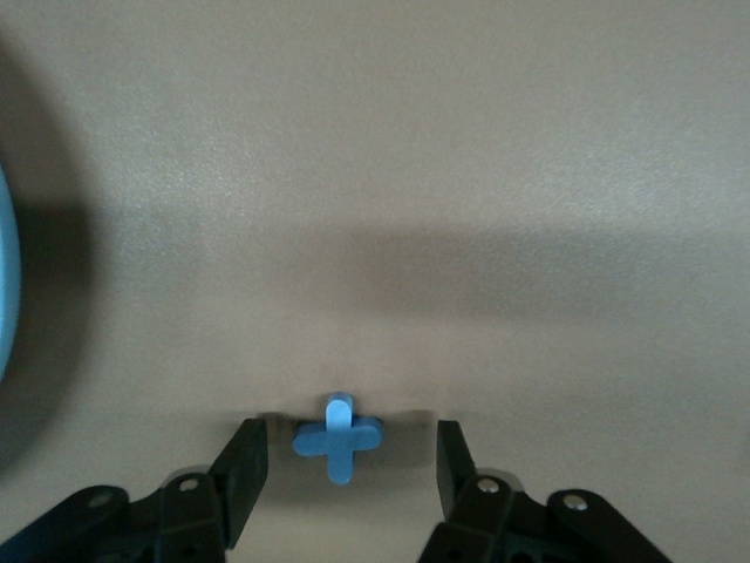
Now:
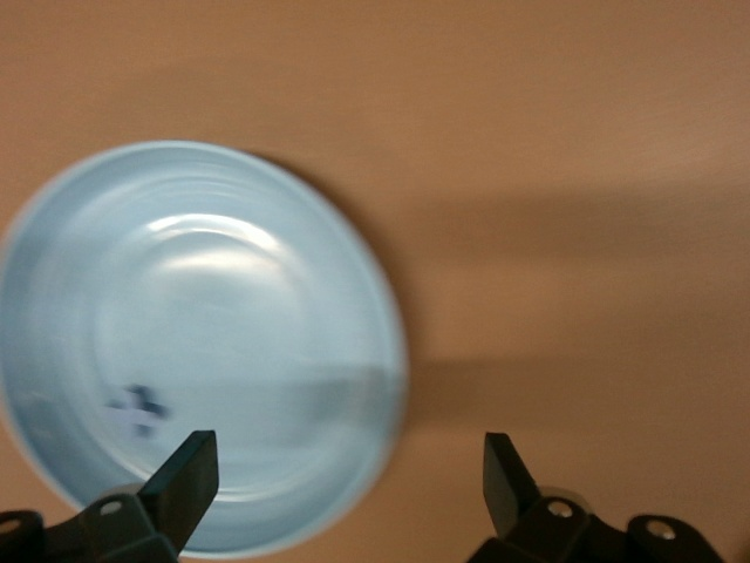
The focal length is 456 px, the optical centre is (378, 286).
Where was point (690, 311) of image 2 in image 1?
[468, 264]
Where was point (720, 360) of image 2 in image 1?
[500, 335]
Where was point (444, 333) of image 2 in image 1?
[131, 259]
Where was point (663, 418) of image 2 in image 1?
[426, 408]
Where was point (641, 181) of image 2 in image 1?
[416, 74]
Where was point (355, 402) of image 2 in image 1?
out of view
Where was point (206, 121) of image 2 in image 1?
out of view
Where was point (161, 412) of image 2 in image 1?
out of view
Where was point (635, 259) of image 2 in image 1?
[402, 183]
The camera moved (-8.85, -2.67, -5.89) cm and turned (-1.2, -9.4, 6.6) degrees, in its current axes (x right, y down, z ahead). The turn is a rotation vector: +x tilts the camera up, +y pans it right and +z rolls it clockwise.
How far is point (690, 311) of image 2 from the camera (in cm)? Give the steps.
Match in image 1: (468, 264)
Lens distortion: small
With the camera's turn undone = (468, 264) rotated by (1.2, 9.4, -6.6) degrees = (545, 238)
Disparity in x = 545 - 690 = -145 px
Pixels from centre = 545 - 378 = 167 px
Depth = (focal length * move right - pixels from centre * move ahead) / disparity = (456 * (-8.85) - 167 * (-5.89)) / (-145) = (-4035.6 - (-983.63)) / (-145) = -3051.97 / (-145) = 21.0 cm
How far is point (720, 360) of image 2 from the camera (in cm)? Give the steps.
Match in image 1: (500, 335)
Lens distortion: small
With the camera's turn undone = (500, 335) rotated by (1.2, 9.4, -6.6) degrees = (589, 308)
Disparity in x = 589 - 720 = -131 px
Pixels from centre = 589 - 378 = 211 px
Depth = (focal length * move right - pixels from centre * move ahead) / disparity = (456 * (-8.85) - 211 * (-5.89)) / (-131) = (-4035.6 - (-1242.79)) / (-131) = -2792.81 / (-131) = 21.3 cm
